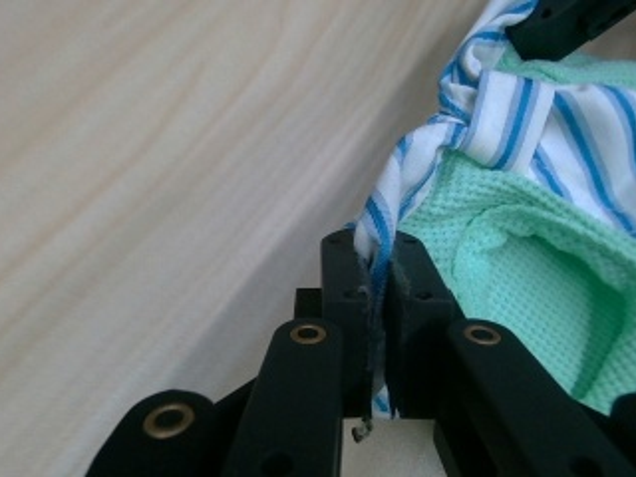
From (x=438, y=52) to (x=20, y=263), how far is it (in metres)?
0.180

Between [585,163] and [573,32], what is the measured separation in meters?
0.042

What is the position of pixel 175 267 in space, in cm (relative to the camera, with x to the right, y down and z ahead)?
(-4.7, 1.0, 14.5)

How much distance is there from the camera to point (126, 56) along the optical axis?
0.594 ft

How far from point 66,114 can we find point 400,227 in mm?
139

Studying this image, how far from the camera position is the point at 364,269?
0.293 ft

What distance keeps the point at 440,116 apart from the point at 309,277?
0.065 m

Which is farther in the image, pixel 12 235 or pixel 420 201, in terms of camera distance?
pixel 12 235

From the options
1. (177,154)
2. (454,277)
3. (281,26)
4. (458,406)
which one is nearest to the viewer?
(458,406)

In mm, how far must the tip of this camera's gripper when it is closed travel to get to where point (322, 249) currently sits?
21

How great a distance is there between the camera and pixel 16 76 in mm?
176

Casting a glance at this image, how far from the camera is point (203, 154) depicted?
0.163 metres

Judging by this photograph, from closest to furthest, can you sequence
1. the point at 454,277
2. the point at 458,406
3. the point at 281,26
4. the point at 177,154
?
the point at 458,406
the point at 454,277
the point at 177,154
the point at 281,26

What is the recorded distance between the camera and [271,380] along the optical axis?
0.201 ft

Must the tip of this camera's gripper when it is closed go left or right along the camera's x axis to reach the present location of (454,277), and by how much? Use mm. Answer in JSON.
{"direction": "right", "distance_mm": 22}

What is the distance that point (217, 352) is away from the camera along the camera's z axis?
13.5 centimetres

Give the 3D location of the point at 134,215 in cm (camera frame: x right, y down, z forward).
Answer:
(-6.4, -0.8, 15.2)

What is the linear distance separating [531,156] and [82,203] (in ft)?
0.477

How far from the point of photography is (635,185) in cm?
11.0

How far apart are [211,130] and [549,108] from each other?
0.117 metres

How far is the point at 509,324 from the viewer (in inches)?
4.48

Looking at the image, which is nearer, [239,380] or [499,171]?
[499,171]

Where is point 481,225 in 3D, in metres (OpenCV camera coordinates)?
(0.044, -0.003, 0.114)

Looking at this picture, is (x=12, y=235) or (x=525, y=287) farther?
(x=12, y=235)

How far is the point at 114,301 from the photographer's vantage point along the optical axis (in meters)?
0.140

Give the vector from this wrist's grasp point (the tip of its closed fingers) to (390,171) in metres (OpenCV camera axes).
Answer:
(0.005, -0.024, -0.009)

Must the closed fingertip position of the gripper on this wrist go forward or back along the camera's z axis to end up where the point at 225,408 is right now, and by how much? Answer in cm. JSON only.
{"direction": "back", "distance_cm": 5.0}
